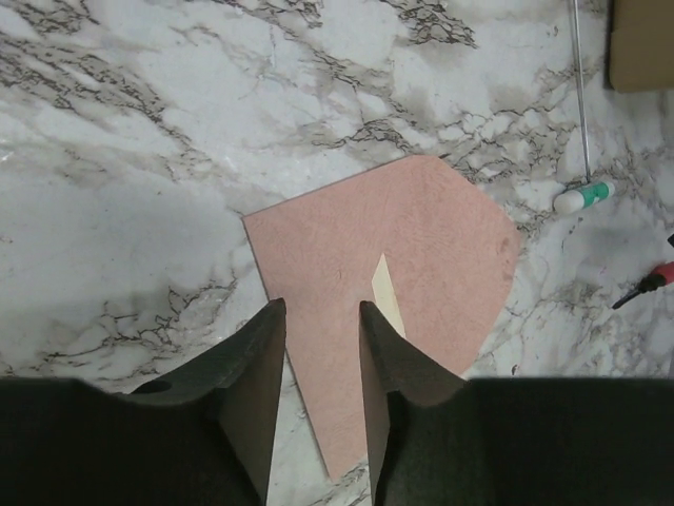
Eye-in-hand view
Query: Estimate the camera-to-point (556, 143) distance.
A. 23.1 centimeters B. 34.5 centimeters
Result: B.
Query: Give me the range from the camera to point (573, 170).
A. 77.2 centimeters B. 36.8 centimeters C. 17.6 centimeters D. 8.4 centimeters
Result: B.
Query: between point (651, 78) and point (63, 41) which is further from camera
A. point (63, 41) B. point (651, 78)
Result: B.
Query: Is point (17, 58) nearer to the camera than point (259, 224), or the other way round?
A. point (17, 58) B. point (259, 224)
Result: A.
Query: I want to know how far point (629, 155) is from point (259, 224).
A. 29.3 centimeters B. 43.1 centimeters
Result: B.
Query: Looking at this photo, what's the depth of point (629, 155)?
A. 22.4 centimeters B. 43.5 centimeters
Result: B.
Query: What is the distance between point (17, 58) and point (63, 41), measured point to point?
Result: 1.6 centimeters
